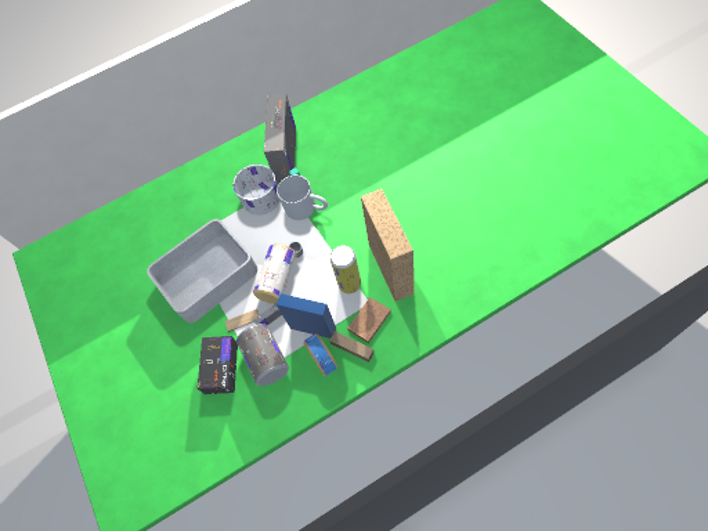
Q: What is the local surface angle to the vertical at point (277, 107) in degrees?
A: 89
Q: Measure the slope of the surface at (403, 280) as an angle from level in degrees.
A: 90
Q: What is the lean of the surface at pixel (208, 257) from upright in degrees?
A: 90
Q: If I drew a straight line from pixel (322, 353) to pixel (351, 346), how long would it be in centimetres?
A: 8.4
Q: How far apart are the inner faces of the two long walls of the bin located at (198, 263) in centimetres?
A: 14.2
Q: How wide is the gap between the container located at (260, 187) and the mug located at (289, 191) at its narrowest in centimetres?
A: 1.5
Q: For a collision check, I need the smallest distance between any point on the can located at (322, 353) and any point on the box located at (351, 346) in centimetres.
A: 1.4
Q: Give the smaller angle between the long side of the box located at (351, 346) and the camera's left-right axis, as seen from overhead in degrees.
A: 28
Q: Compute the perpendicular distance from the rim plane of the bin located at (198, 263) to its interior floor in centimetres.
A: 5.9
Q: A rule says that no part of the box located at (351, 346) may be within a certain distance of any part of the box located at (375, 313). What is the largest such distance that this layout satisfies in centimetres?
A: 1.2
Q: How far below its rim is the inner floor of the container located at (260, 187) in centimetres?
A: 6.5
